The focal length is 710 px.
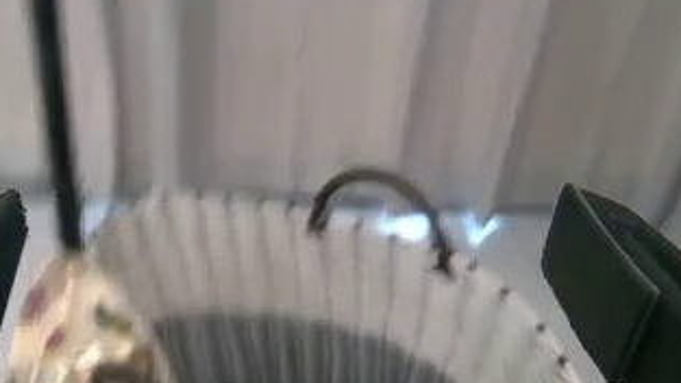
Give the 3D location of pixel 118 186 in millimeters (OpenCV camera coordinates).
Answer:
(-475, -12, 1459)

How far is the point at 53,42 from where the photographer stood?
547mm

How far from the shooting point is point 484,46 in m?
1.410

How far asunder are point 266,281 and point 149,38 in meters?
0.717

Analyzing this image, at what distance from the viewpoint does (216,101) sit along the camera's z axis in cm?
142.0

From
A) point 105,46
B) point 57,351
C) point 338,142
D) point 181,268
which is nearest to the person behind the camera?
point 57,351

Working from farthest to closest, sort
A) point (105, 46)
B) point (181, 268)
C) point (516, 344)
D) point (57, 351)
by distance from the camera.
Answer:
point (105, 46)
point (181, 268)
point (516, 344)
point (57, 351)

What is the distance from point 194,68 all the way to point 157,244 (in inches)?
26.07

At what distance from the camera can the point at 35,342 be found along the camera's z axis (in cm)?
51.6

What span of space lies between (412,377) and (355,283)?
117 millimetres

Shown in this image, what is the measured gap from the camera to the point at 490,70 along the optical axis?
56.28 inches

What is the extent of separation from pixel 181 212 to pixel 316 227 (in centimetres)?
14.7

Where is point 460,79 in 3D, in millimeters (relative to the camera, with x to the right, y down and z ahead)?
(226, -218, 1443)

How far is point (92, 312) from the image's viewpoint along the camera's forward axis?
48.9cm

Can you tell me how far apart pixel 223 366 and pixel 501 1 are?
88.2 centimetres

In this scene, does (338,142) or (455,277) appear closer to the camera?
(455,277)

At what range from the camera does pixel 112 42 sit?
1306 mm

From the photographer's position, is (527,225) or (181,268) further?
(527,225)

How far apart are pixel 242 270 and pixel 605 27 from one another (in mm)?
985

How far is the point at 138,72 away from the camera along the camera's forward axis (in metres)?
1.342

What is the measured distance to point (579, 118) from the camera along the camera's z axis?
154.0 centimetres

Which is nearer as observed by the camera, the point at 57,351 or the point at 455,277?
the point at 57,351

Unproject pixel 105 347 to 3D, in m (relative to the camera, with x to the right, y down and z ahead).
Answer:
(-0.168, 0.111, 0.481)
